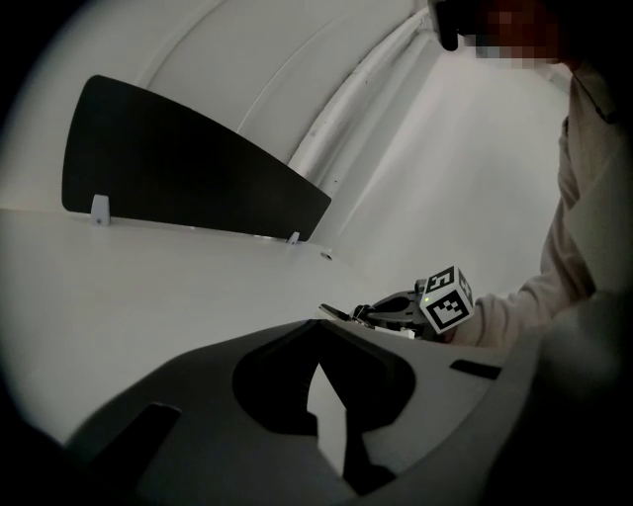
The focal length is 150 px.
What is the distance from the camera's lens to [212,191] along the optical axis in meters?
0.295

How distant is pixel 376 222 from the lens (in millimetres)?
855

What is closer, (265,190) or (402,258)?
(265,190)

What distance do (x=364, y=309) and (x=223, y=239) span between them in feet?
1.309

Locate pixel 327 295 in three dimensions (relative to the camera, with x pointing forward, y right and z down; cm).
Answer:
(44.6, 3.3, 13.5)

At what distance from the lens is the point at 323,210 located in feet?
2.213

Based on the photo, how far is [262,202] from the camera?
1.374ft

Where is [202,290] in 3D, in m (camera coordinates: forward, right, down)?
(0.216, -0.198, 0.068)

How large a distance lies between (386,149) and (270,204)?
834 millimetres

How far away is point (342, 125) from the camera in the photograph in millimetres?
568

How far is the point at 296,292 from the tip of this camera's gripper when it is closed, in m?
0.275

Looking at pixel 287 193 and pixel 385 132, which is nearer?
pixel 287 193

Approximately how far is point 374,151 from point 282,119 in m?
0.661

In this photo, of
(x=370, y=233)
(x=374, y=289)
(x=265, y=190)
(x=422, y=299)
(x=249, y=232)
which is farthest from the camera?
(x=370, y=233)

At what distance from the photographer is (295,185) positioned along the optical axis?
46.9 centimetres

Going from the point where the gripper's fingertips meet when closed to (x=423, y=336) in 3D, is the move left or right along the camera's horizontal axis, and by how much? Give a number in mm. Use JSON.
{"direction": "right", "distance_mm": 167}

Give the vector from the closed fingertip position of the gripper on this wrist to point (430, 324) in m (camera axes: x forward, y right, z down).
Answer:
(0.079, 0.172, 0.064)

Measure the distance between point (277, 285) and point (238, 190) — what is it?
10.36 inches

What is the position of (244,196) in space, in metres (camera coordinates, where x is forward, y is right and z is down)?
(0.367, -0.195, -0.148)

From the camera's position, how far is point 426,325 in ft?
0.634

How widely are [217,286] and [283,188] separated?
339mm

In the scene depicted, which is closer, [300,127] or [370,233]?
[300,127]

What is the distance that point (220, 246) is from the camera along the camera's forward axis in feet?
1.120

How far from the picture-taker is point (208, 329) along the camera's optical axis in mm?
171

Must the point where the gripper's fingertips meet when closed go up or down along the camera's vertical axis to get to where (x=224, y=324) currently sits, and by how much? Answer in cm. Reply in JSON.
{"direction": "down", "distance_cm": 5.9}

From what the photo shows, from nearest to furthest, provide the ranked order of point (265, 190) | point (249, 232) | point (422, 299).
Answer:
1. point (422, 299)
2. point (265, 190)
3. point (249, 232)

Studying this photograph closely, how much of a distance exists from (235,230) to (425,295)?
18.77 inches
